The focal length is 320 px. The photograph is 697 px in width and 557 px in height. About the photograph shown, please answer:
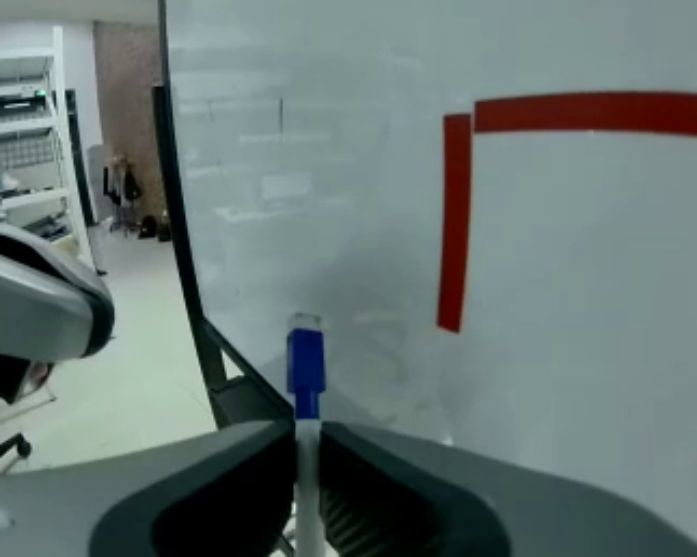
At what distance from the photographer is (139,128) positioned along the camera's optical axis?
3.719 meters

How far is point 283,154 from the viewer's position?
180mm

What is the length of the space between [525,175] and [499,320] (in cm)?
4.9

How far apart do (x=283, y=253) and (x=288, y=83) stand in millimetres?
106

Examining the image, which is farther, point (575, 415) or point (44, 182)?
point (44, 182)

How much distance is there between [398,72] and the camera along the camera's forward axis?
0.110 m

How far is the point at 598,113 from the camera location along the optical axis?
2.76 inches

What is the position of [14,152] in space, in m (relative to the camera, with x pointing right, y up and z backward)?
(-2.311, 0.863, -1.473)

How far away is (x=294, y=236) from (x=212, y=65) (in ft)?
0.558

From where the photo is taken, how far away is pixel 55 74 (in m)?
1.160

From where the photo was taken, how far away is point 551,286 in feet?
0.309

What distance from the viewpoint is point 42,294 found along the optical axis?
3.09 inches

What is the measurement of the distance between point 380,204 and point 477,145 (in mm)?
49

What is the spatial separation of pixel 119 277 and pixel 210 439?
10.894 feet

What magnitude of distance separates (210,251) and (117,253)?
392.2 centimetres

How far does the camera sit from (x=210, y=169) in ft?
0.895

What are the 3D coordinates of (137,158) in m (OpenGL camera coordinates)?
(-3.084, 1.755, -3.978)

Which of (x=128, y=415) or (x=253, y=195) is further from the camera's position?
(x=128, y=415)

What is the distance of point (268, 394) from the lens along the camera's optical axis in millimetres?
290

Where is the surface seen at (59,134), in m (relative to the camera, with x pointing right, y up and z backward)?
(-1.672, 0.831, -1.354)

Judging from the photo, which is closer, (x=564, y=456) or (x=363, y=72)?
(x=564, y=456)

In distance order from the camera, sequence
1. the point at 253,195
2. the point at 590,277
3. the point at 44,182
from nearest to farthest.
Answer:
the point at 590,277, the point at 253,195, the point at 44,182

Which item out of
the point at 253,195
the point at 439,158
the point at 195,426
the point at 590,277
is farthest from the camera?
the point at 195,426
